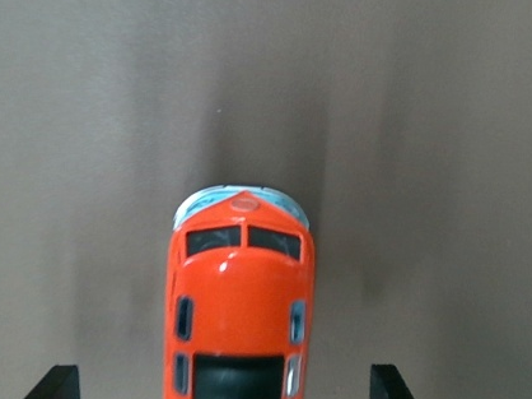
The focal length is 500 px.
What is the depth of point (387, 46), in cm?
18.9
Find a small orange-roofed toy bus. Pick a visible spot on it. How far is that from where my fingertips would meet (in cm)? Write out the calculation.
Where the fingertips would meet: pixel (226, 374), depth ≈ 16.4 cm
Small orange-roofed toy bus: pixel (243, 251), depth ≈ 14.7 cm
Ahead = object depth - fingertip depth = 14.7 - 16.4 = -1.7 cm
Right of the fingertips ≈ 0.6 cm
Down from the fingertips ≈ -4.3 cm
Straight-line distance = √(ahead² + right² + down²) = √((-1.7)² + 0.6² + (-4.3)²) = 4.7 cm
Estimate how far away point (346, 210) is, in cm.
19.9
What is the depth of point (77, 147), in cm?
18.9
